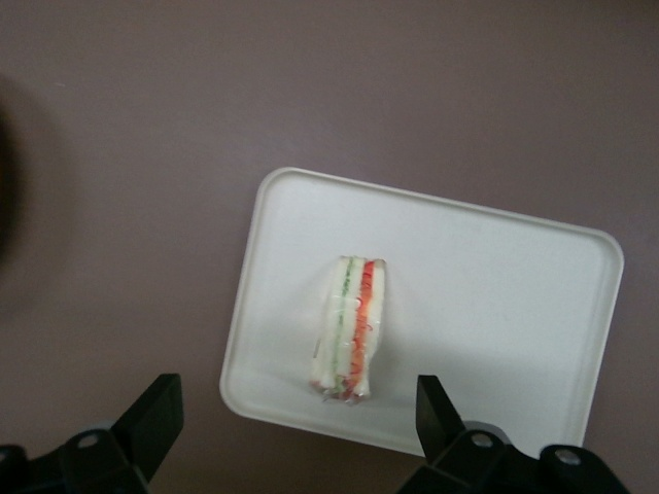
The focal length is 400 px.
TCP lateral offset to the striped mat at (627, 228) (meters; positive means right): not visible
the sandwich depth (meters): 0.357
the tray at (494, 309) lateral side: right
